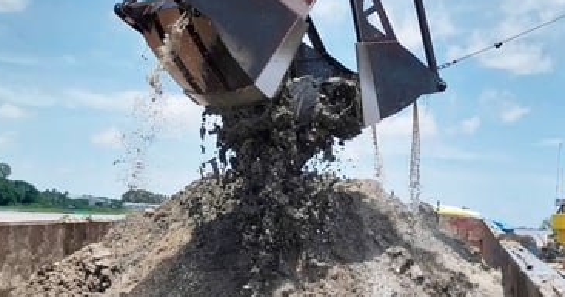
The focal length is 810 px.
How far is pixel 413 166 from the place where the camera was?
604 centimetres

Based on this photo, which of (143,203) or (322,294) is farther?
(143,203)

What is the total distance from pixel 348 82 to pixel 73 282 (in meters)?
2.40

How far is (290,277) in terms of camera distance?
5.11m

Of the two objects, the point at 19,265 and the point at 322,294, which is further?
the point at 19,265

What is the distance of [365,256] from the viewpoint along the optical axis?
5.56 m

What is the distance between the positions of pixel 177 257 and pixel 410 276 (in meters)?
1.61

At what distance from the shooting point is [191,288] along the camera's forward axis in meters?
5.16

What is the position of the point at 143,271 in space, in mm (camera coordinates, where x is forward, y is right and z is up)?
(5696, -963, -861)

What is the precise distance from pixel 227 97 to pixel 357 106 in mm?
898

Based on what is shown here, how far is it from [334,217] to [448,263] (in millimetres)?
1102

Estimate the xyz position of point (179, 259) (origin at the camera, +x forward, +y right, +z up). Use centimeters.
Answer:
(558, -70, -76)

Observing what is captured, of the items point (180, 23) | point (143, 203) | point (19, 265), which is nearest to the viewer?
point (180, 23)

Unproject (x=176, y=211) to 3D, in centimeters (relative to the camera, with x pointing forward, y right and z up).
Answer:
(684, -89, -53)

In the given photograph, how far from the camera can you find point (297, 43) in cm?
520

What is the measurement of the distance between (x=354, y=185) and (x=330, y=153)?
5.43 ft

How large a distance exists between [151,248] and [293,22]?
211 cm

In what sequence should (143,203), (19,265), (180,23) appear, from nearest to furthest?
(180,23), (19,265), (143,203)

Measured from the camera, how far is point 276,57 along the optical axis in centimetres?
503

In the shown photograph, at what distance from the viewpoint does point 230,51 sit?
485 cm

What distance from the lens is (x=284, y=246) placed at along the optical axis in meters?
5.26

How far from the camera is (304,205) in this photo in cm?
530

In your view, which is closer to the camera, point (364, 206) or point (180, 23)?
point (180, 23)
